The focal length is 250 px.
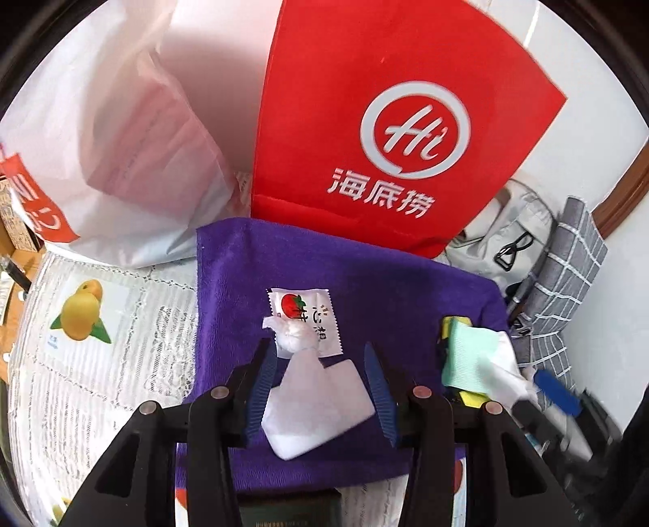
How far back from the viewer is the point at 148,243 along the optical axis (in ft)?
0.55

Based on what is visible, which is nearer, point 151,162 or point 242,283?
point 151,162

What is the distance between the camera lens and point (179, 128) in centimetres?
12.5

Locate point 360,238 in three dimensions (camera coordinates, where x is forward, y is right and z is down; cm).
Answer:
(25.1, 4.1, -4.4)

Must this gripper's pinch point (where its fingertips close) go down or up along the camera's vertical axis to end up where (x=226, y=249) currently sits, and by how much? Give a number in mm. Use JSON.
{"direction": "up", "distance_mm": 62}

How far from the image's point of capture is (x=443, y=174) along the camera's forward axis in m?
0.18

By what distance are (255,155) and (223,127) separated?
0.11 meters

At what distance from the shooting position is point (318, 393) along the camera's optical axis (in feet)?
0.50

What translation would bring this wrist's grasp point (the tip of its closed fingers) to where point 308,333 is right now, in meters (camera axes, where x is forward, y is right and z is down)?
(0.051, -0.009, 0.003)

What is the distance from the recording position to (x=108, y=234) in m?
0.13

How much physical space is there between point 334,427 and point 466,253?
0.28 metres

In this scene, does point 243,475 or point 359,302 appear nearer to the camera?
point 243,475

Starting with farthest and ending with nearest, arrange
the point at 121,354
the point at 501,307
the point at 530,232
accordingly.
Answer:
the point at 501,307, the point at 530,232, the point at 121,354

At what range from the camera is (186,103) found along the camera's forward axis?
0.12 metres

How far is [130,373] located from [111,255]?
0.331 ft

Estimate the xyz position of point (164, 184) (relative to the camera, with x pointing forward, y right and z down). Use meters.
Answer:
(0.137, -0.107, -0.067)

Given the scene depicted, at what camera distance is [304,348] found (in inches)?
6.73

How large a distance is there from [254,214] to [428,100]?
0.608ft

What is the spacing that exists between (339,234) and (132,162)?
19.5 cm

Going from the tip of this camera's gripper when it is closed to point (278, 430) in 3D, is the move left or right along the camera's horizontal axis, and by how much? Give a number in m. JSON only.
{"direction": "left", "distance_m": 0.026}

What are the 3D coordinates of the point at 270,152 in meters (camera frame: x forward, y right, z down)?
(0.173, -0.039, -0.101)

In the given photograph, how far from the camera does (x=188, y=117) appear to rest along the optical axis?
12.9cm

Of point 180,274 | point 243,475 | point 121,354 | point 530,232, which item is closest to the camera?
point 243,475

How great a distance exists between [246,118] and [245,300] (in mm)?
203

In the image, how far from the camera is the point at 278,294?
0.20 m

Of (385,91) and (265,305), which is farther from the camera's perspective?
(265,305)

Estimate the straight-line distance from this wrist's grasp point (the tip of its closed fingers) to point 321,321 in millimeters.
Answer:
88
